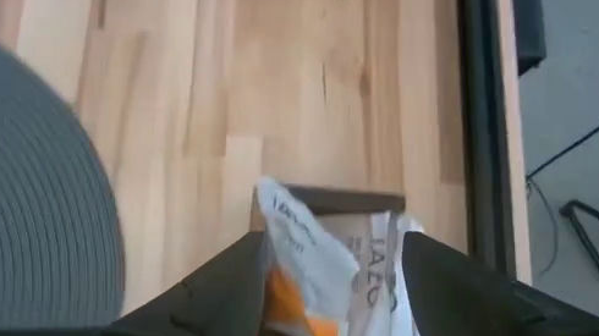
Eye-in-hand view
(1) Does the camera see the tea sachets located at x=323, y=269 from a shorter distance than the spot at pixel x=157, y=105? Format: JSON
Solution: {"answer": true}
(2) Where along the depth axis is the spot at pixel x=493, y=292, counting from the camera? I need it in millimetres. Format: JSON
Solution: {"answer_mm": 69}
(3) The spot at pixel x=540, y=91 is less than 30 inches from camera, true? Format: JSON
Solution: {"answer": false}
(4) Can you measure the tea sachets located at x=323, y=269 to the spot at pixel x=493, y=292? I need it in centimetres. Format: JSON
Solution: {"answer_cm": 10}
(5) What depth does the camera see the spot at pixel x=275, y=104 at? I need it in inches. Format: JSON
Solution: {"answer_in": 10}
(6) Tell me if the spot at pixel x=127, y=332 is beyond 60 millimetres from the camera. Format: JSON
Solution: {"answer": false}
